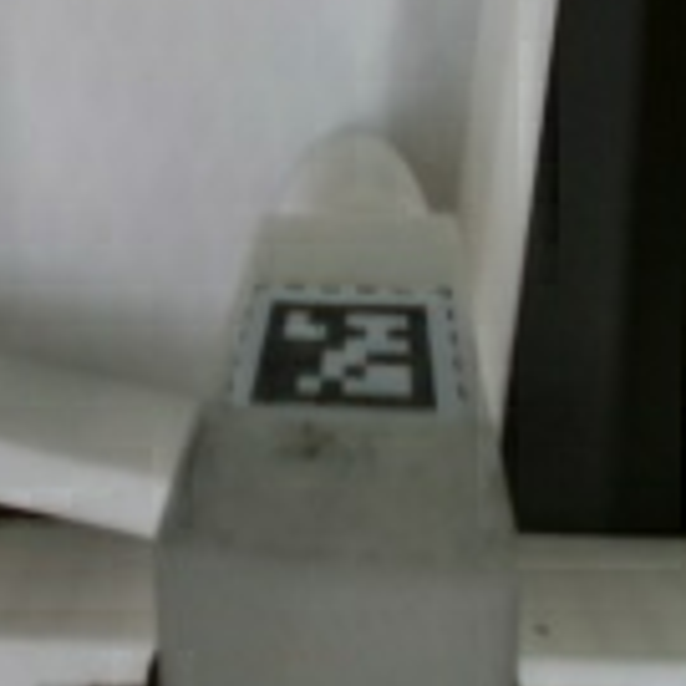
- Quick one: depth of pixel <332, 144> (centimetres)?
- 15.4 centimetres
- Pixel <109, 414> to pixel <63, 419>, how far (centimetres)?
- 0.9 centimetres
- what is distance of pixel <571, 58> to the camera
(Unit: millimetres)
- 157 millimetres
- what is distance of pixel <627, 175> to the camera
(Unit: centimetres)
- 16.1 centimetres
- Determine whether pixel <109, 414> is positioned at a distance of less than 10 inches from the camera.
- yes
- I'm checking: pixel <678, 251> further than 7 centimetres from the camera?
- yes
